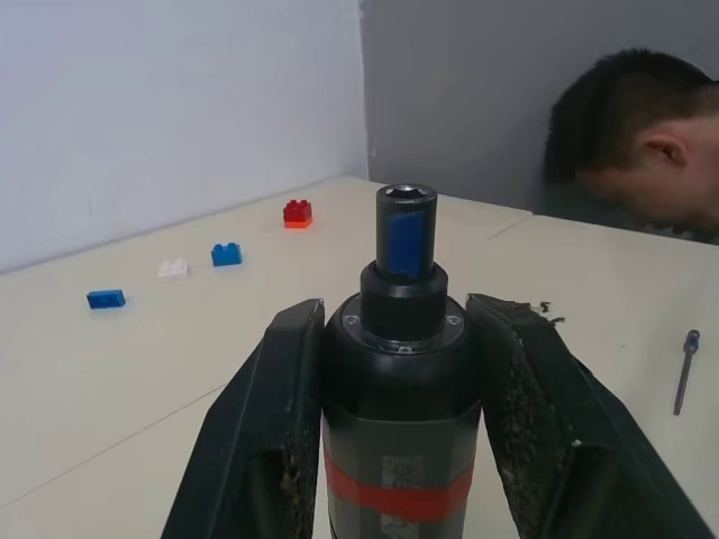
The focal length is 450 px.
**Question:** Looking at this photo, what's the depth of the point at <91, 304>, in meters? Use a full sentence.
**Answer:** The point at <91, 304> sits 0.413 m from the camera.

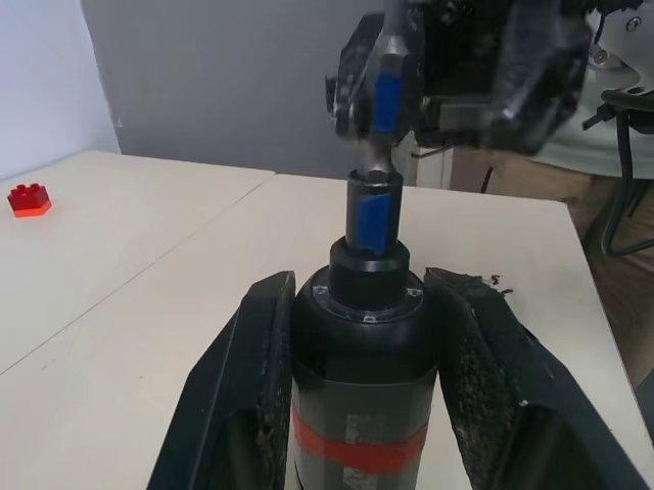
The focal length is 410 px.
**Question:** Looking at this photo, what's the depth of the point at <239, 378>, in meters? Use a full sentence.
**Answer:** The point at <239, 378> sits 0.063 m from the camera.

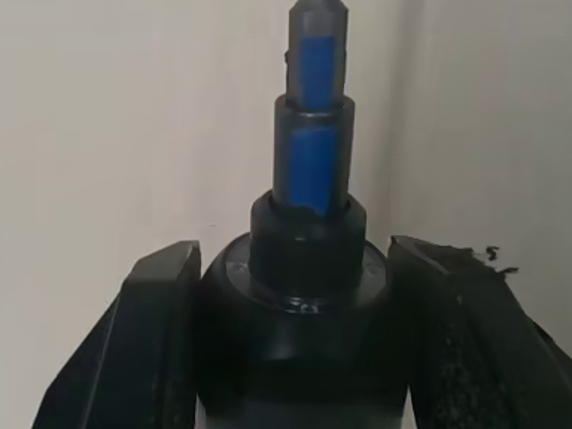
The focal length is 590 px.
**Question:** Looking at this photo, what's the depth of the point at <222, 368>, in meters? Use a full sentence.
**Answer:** The point at <222, 368> sits 0.081 m from the camera.

